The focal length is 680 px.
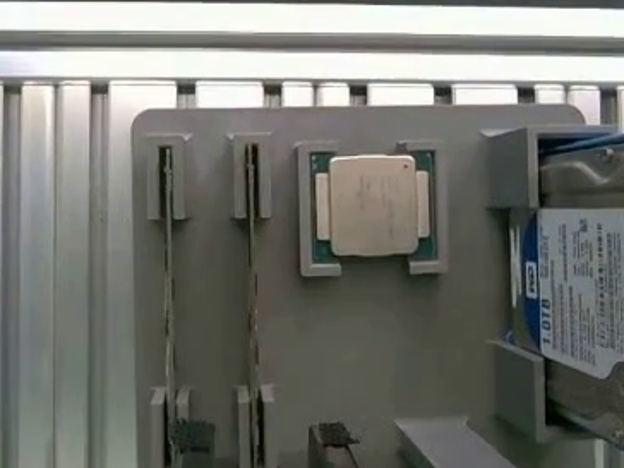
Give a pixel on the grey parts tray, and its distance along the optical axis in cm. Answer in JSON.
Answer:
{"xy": [367, 357], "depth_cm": 31.1}

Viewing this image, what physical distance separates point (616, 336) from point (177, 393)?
0.562ft

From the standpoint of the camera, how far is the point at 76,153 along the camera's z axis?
0.979 feet

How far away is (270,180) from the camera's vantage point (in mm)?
280

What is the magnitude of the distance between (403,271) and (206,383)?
0.331 feet

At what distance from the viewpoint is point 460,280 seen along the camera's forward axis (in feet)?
1.041

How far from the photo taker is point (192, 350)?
0.298 meters

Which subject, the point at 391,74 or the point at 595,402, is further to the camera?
the point at 391,74

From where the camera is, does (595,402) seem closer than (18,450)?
Yes

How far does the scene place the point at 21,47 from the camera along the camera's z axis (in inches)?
11.64

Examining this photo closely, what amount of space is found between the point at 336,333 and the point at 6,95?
0.187m

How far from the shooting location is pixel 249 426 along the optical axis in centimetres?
28.4

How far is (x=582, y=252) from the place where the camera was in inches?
10.10

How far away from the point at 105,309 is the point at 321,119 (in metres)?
0.131

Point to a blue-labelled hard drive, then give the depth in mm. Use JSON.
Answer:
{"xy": [618, 314], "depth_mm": 238}

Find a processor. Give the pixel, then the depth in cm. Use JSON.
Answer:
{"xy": [371, 208], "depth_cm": 29.6}

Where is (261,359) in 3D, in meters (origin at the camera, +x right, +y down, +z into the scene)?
(-0.023, 0.055, 0.303)

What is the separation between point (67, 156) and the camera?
0.977 ft

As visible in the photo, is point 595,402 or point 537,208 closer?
point 595,402

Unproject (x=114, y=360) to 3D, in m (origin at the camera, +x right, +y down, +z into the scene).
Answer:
(-0.090, 0.058, 0.301)
